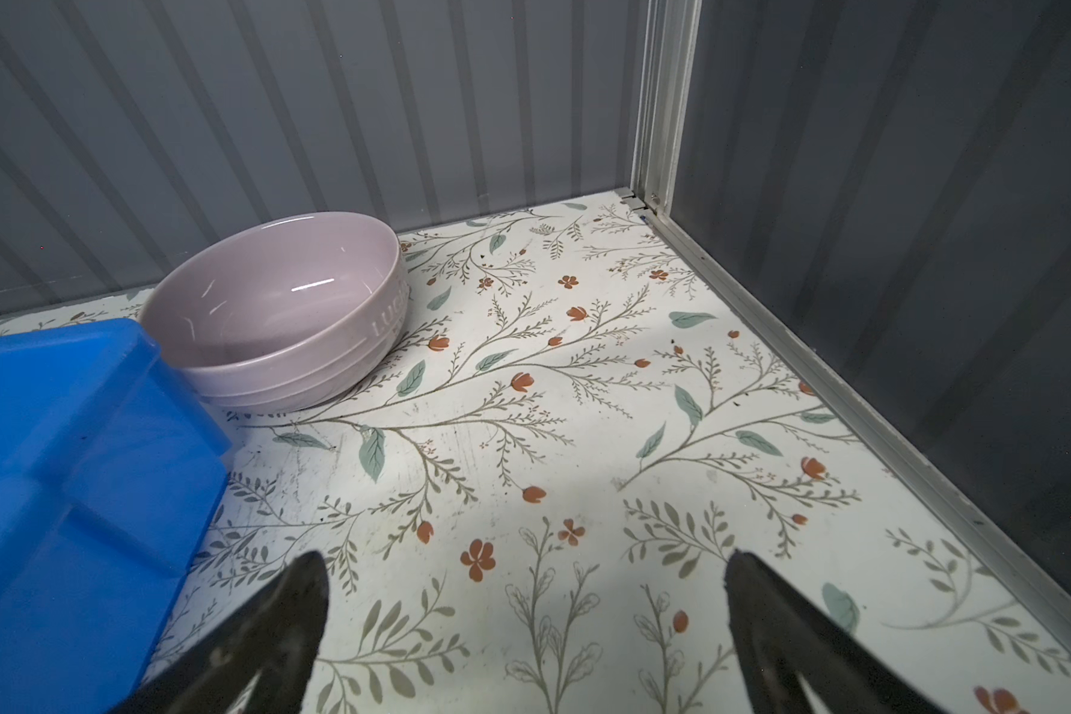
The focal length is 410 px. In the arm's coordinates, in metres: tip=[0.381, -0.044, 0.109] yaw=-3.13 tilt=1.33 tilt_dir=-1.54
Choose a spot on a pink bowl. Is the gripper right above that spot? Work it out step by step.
Pink bowl: at (279, 311)
Spot straight below the gripper: (541, 684)
Gap right in the image ≈ -0.209 m
Gap up in the image ≈ 0.234 m
Image right, in the arm's axes = (cos(yaw), sin(yaw)) = (cos(-3.13), sin(-3.13)) = (-1.000, -0.012)
Image up, in the arm's axes = (-sin(yaw), cos(yaw)) = (0.012, -1.000)
Move = gap right × image right + gap up × image up = -0.209 × (-1.000, -0.012) + 0.234 × (0.012, -1.000) = (0.212, -0.231) m
Target = tip + move = (0.381, -0.044) + (0.212, -0.231) = (0.593, -0.275) m
Distance to move = √(0.212² + (-0.231)²) = 0.314 m
Lined up (within 0.02 m)? 0.314 ≥ 0.02, so no
